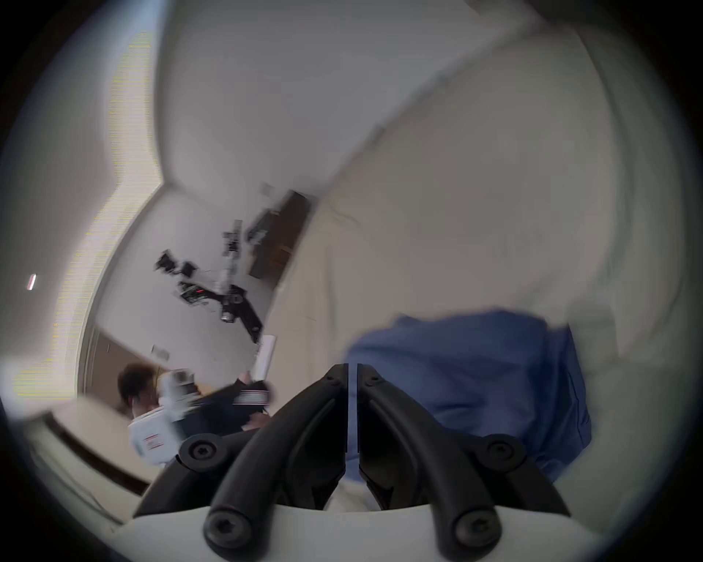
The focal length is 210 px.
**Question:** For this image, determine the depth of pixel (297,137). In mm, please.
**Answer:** roughly 1245mm

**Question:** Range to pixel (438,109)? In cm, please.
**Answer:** roughly 37.9cm

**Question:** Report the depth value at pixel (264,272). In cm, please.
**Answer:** roughly 230.6cm

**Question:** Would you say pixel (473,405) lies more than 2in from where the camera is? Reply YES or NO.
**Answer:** YES

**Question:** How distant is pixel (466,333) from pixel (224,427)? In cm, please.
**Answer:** roughly 26.4cm

